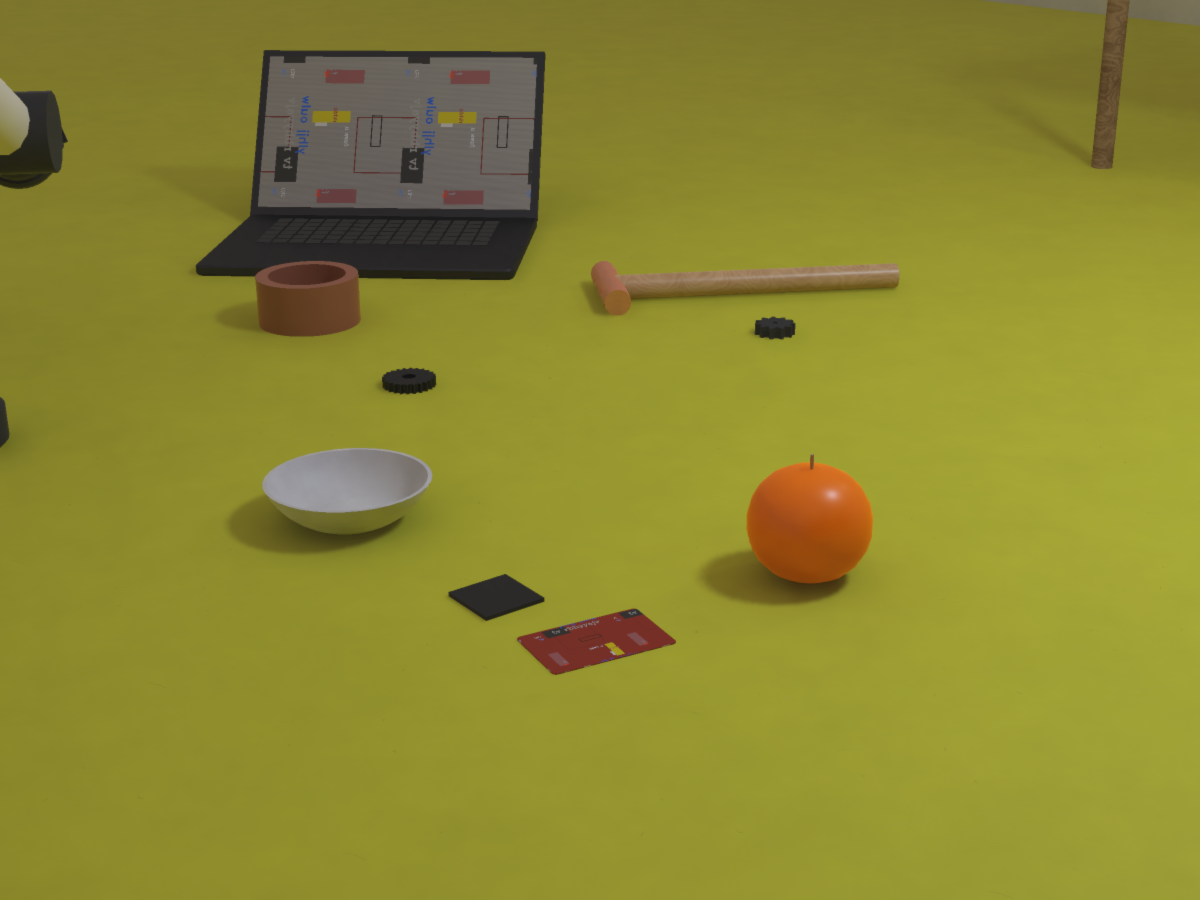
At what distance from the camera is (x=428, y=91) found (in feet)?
6.84

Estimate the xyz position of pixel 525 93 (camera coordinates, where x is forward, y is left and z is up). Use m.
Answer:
(2.075, 0.090, 0.431)

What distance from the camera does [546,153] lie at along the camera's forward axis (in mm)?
2446

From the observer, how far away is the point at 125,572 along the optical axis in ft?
3.83

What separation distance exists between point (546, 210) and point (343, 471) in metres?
0.91

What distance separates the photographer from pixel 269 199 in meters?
2.07

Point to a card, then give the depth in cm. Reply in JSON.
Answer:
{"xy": [595, 641], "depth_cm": 106.8}

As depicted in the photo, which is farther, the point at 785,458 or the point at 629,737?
the point at 785,458

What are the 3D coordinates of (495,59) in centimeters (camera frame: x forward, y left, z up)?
(208.7, 12.7, 47.4)

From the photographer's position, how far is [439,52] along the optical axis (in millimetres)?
2095

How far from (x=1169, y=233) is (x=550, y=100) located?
1.17 meters

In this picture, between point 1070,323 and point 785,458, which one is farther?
point 1070,323

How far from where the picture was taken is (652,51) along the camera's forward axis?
333.5 centimetres

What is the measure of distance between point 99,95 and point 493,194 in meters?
1.17

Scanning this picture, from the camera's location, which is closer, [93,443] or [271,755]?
[271,755]

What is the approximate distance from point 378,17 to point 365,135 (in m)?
1.86

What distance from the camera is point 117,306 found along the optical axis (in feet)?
5.75

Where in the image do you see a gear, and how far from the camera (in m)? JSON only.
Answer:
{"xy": [774, 328], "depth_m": 1.635}

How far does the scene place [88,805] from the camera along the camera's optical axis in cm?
90.3
